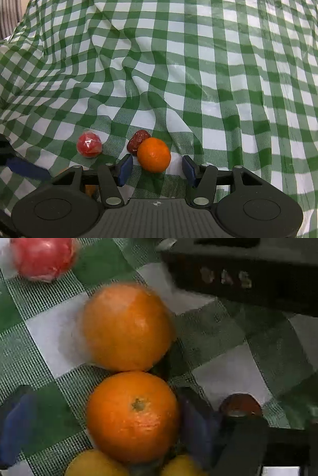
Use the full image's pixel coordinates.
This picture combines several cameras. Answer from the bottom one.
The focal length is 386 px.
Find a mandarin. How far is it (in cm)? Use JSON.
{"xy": [133, 416], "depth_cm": 13.5}
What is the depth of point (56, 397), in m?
0.16
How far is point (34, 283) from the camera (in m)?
0.19
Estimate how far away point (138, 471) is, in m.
0.15
